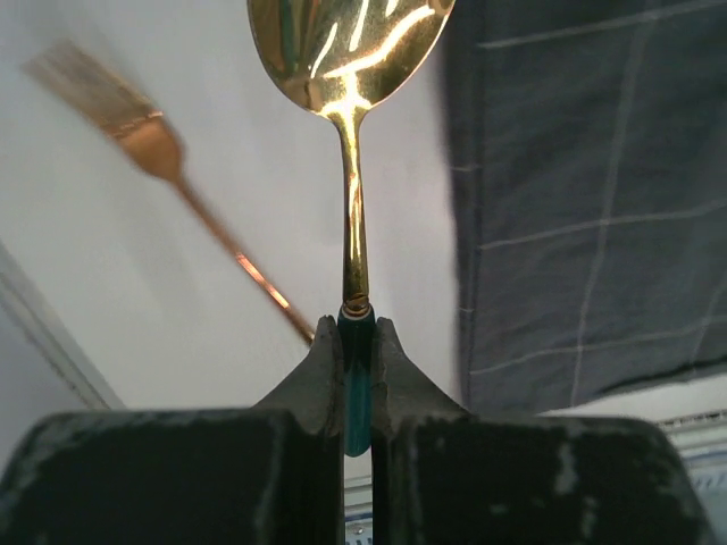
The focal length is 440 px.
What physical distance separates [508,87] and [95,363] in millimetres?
266

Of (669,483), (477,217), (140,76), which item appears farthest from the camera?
(477,217)

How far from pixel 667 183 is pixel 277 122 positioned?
0.190 metres

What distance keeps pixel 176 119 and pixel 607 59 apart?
0.178 m

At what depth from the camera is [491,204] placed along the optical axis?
21.4 cm

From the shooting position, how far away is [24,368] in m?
0.295

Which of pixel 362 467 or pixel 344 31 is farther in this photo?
pixel 362 467

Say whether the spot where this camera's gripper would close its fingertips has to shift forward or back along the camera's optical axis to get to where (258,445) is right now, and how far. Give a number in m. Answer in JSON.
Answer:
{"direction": "back", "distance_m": 0.110}

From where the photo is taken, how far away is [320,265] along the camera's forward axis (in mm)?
233

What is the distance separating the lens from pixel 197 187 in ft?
0.661

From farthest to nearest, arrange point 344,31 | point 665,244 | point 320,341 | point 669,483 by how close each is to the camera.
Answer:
point 665,244 > point 320,341 > point 344,31 > point 669,483

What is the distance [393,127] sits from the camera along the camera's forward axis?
19.3 cm

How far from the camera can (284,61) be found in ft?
0.288

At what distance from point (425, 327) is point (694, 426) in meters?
0.270

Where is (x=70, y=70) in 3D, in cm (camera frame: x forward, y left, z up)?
(16.8, 11.4, 7.8)

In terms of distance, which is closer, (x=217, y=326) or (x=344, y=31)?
(x=344, y=31)

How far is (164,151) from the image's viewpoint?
0.189 meters

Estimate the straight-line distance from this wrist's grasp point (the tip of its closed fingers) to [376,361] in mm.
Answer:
40

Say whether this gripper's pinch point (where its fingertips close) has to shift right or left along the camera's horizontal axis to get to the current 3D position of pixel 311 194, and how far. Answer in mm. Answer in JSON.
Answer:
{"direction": "left", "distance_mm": 24}

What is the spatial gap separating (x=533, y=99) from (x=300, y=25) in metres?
0.133

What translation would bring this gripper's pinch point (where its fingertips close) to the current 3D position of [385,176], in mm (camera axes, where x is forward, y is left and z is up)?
(57, -11, 64)

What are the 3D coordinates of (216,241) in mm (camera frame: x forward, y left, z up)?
(218, 74, 16)

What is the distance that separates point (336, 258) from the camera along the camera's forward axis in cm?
23.1

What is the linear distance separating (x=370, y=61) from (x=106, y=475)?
0.269ft

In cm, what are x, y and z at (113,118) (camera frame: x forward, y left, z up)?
(17.8, 10.3, 6.3)

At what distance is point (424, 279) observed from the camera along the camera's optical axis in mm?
245
